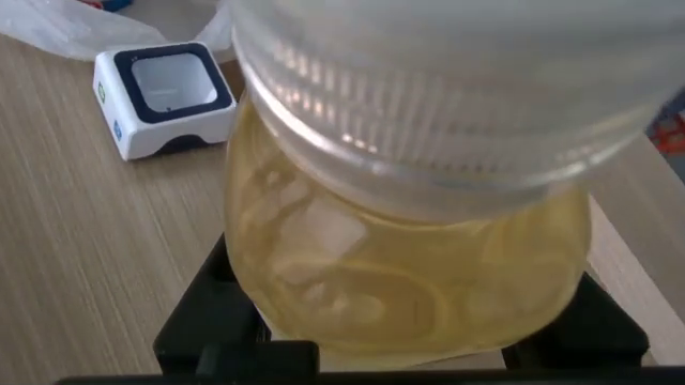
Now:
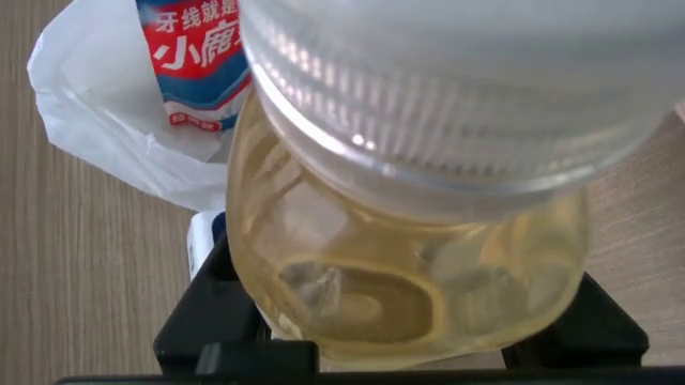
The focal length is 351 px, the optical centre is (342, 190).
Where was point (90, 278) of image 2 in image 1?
[15, 115]
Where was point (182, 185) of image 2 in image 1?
[81, 36]
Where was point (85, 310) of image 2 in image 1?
[18, 135]
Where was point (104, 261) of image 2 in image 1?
[24, 104]
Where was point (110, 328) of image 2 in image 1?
[44, 147]
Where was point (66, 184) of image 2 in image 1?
out of view
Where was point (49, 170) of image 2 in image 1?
out of view
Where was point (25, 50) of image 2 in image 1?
out of view
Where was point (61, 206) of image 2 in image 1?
out of view
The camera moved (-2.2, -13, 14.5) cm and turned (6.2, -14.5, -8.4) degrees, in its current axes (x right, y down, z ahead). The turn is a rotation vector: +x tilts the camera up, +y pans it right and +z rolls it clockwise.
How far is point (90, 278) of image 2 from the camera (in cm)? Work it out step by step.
Same point in image 1: (15, 115)
Lens distortion: small
Without the rotation = (15, 115) rotated by (-6.2, 14.5, 8.4) degrees = (164, 130)
Disparity in y = 130 − 278 = -148 px
Pixels from centre = 130 − 190 = -60 px
Depth = (focal length × move down − pixels from centre × move ahead) / disparity = (351 × (-13) − (-60) × 14.5) / (-148) = (-4563 − (-870)) / (-148) = -3693 / (-148) = 25.0 cm
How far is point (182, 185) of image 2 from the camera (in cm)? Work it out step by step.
Same point in image 1: (81, 36)
Lens distortion: small
Without the rotation = (81, 36) rotated by (-6.2, 14.5, 8.4) degrees = (224, 71)
Disparity in y = 71 − 185 = -114 px
Pixels from centre = 71 − 190 = -119 px
Depth = (focal length × move down − pixels from centre × move ahead) / disparity = (351 × (-13) − (-119) × 14.5) / (-114) = (-4563 − (-1725.5)) / (-114) = -2837.5 / (-114) = 24.9 cm
